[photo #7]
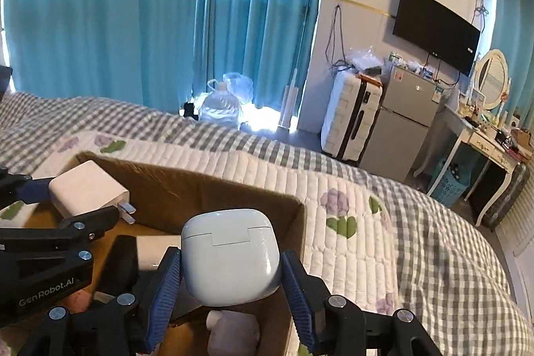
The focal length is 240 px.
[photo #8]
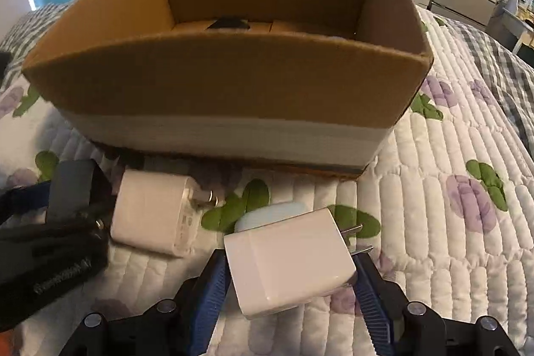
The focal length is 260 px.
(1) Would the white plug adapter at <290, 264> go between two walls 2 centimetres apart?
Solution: no
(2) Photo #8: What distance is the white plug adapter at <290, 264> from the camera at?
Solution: 10.5 centimetres
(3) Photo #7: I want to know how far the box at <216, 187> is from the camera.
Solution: 19.4 centimetres
